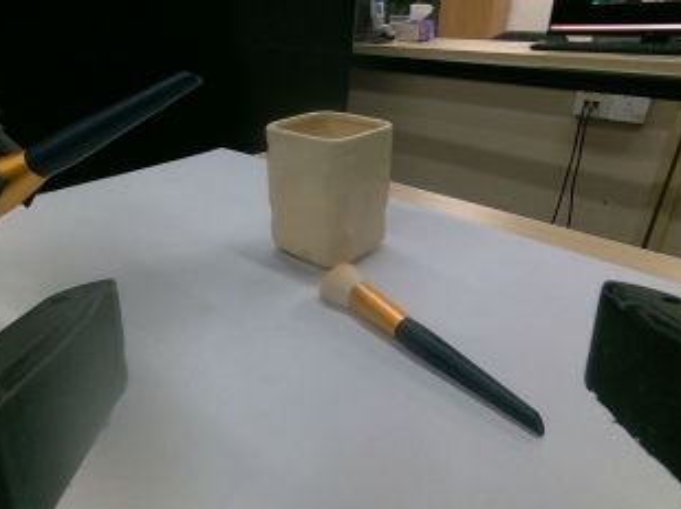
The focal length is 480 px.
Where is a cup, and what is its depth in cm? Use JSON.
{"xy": [327, 146], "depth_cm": 33.6}
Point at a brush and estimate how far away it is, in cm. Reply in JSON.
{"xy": [347, 291], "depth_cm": 33.3}
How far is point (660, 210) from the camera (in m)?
1.287
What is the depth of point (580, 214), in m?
1.420
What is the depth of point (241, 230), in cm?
46.2
